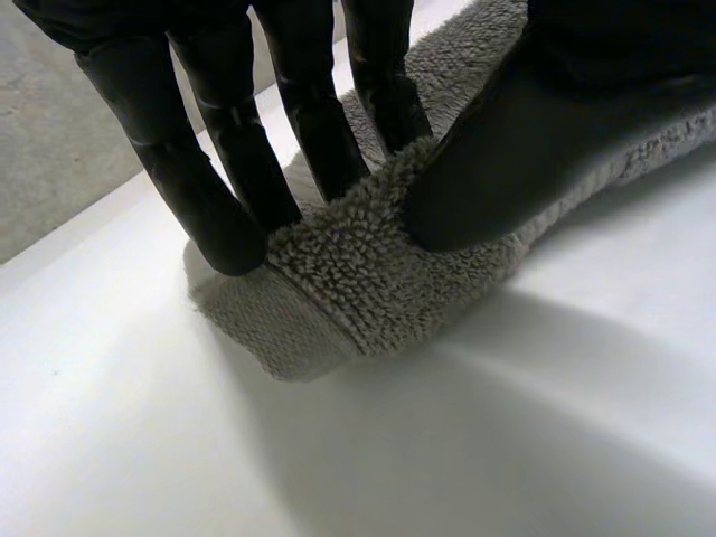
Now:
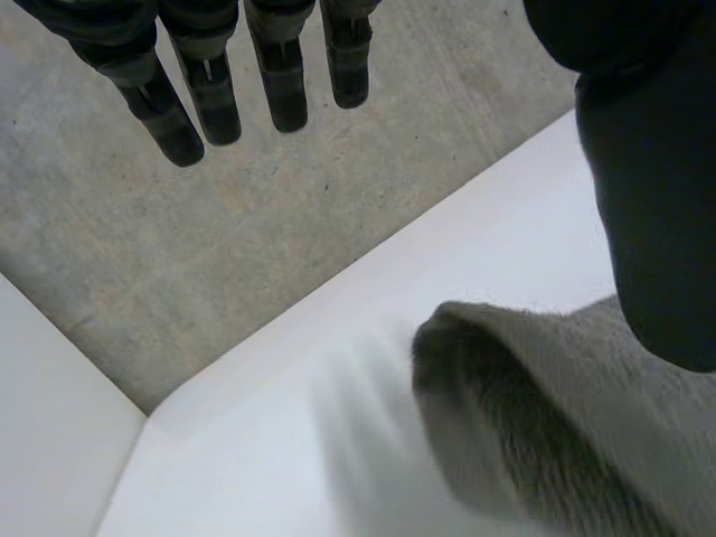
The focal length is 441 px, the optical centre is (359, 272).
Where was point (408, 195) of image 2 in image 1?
[112, 158]
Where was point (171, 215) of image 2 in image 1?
out of view
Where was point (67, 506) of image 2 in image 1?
out of view
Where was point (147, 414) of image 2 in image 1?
out of view
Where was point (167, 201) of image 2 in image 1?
out of view
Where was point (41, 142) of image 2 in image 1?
out of view
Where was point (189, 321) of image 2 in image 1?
out of view
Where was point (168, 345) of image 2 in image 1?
out of view
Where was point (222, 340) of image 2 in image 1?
out of view
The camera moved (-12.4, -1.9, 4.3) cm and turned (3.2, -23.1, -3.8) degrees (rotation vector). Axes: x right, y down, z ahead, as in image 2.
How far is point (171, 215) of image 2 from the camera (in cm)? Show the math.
In image 1: out of view, so can't triangulate
Depth ≈ 52.3 cm
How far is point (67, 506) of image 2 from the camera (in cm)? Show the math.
In image 1: out of view, so can't triangulate
Depth ≈ 37.2 cm
